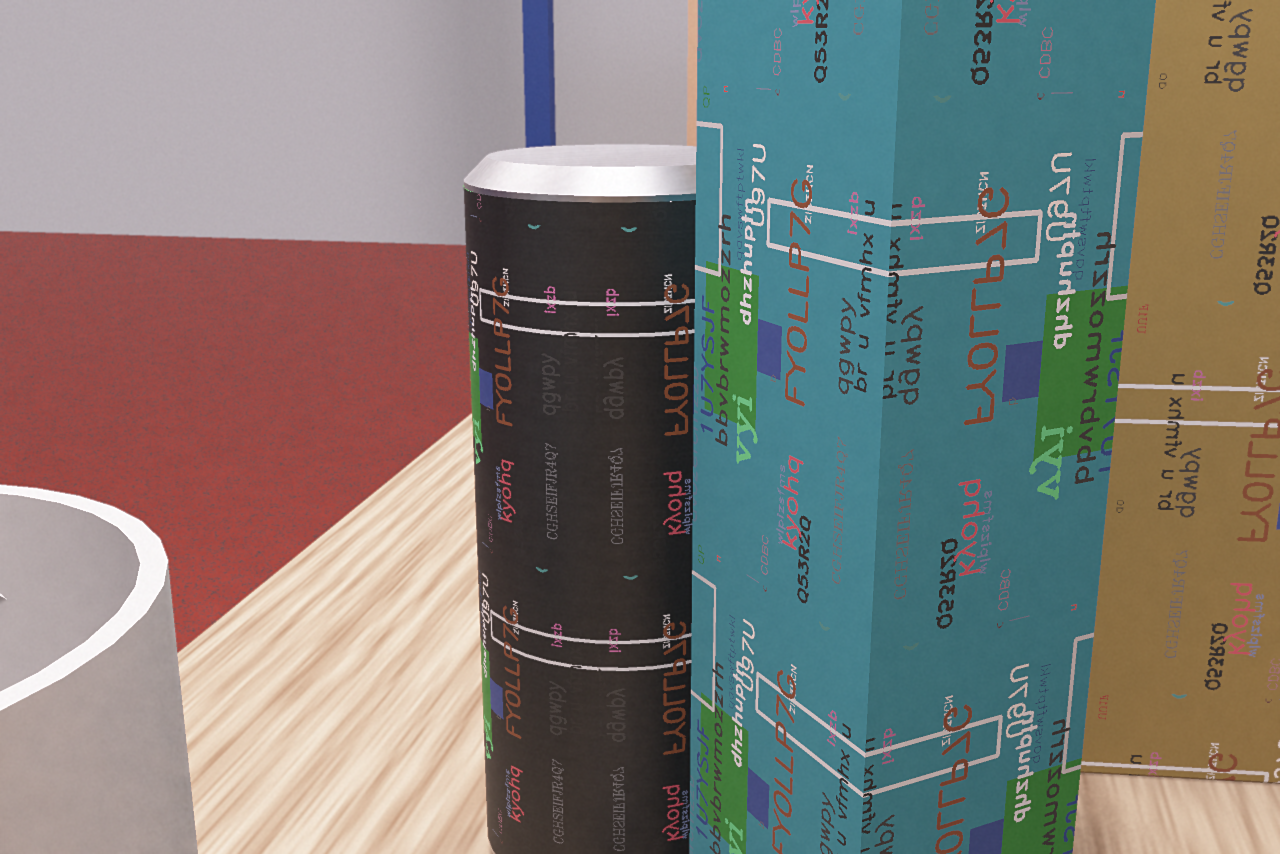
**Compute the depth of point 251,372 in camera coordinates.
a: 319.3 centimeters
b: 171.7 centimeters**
a

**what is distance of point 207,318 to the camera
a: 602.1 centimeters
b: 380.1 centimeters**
b

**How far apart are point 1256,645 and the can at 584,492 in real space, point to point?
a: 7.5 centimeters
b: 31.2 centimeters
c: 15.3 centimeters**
c

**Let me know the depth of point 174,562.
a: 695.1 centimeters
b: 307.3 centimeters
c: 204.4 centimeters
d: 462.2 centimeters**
c

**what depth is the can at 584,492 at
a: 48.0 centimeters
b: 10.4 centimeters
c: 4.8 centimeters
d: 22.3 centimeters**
d

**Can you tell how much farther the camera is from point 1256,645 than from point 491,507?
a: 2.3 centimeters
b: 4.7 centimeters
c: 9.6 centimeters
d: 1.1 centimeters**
b

